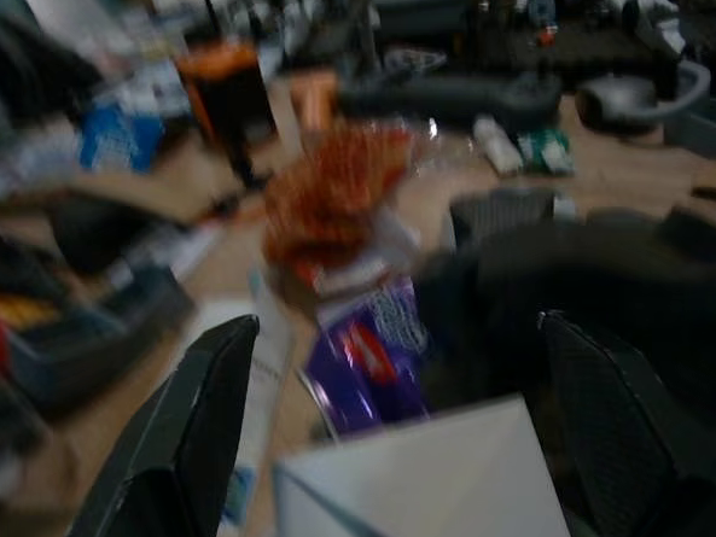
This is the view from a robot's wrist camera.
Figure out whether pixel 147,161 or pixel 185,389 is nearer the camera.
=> Pixel 185,389
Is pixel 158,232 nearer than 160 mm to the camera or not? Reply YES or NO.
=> NO
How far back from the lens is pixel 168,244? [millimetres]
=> 353 mm
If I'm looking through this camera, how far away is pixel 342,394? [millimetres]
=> 176 mm
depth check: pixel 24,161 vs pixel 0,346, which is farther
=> Pixel 24,161
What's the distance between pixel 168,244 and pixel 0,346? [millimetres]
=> 120 mm
